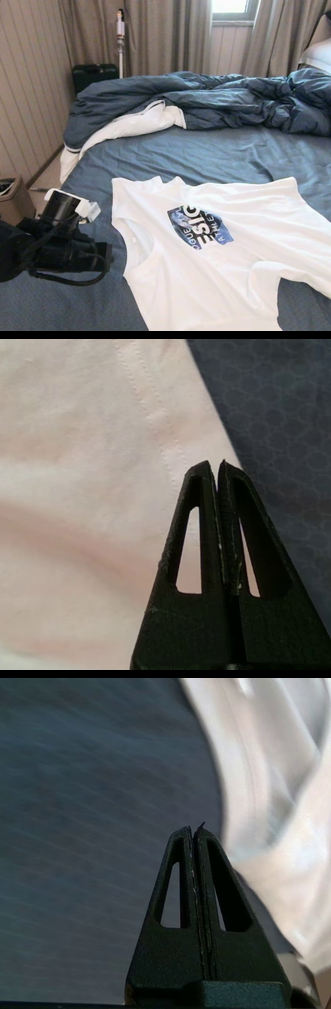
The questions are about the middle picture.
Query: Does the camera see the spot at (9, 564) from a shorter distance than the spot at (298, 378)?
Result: No
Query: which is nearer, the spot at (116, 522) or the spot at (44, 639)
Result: The spot at (116, 522)
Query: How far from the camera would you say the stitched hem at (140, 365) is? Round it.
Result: 14 cm
